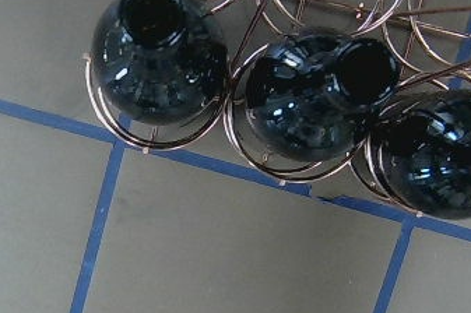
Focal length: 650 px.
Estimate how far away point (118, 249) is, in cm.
51.6
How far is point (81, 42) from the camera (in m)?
0.488
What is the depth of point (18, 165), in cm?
50.3
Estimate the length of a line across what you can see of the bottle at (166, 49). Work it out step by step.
Physical size ≈ 6.8 cm
Opposite edges: (112, 104), (205, 11)
Apparent size = √((205 - 112)² + (104 - 11)²) = 132 px
